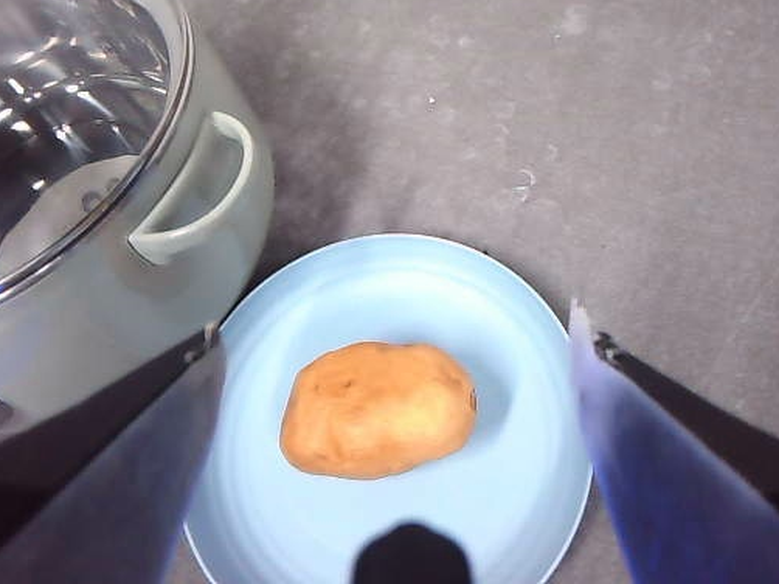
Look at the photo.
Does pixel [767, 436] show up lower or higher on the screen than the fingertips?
In the picture, pixel [767, 436] appears lower than the fingertips.

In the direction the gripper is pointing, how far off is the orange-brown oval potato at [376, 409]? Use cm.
Measured along the approach axis, the fingertips are short of the orange-brown oval potato at [376, 409] by 13.3cm.

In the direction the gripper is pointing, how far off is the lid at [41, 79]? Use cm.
Measured along the approach axis, the fingertips are short of the lid at [41, 79] by 31.5cm.

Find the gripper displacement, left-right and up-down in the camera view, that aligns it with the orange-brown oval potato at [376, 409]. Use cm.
Relative to where the gripper currently aims, the orange-brown oval potato at [376, 409] lies 1.0cm left and 11.6cm down.

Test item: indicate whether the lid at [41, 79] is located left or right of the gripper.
Relative to my fingers, the lid at [41, 79] is on my left.

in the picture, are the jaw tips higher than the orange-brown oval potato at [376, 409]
Yes.

